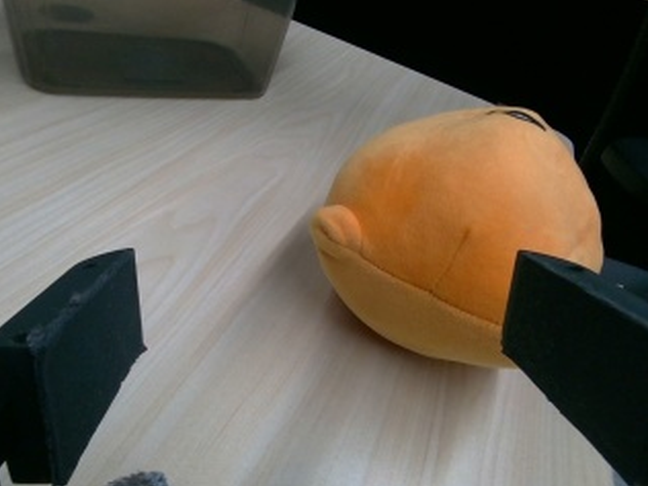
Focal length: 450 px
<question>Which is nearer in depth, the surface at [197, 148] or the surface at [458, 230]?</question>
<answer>the surface at [458, 230]</answer>
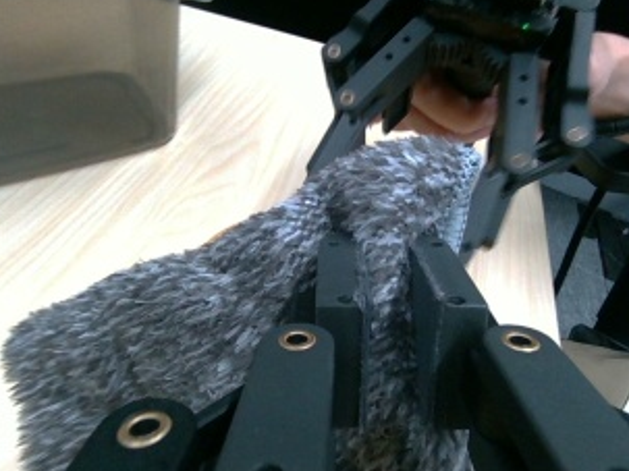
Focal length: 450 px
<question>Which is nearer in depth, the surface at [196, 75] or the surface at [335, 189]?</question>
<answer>the surface at [335, 189]</answer>
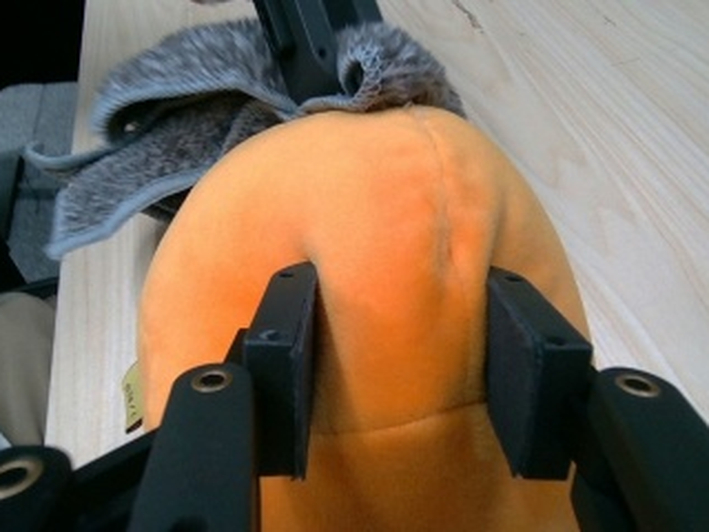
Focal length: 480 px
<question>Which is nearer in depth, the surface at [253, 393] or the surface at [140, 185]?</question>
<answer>the surface at [253, 393]</answer>
